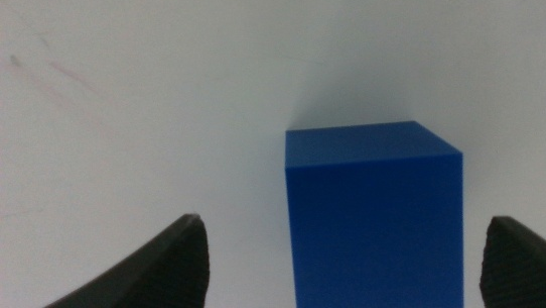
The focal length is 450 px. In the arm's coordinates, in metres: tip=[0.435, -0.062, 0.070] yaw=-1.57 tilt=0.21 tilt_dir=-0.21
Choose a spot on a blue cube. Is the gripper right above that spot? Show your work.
Blue cube: at (375, 211)
Spot straight below the gripper: (344, 230)
Gap right in the image ≈ 0.009 m
Gap up in the image ≈ 0.005 m
Image right, in the arm's axes = (cos(yaw), sin(yaw)) = (cos(-1.57), sin(-1.57)) = (0.001, -1.000)
Image up, in the arm's axes = (-sin(yaw), cos(yaw)) = (1.000, 0.001)
Move = gap right × image right + gap up × image up = 0.009 × (0.001, -1.000) + 0.005 × (1.000, 0.001) = (0.005, -0.009) m
Target = tip + move = (0.435, -0.062) + (0.005, -0.009) = (0.440, -0.071) m
Distance to move = √(0.005² + (-0.009)²) = 0.010 m
Lined up (within 0.02 m)? 0.010 < 0.02, so yes
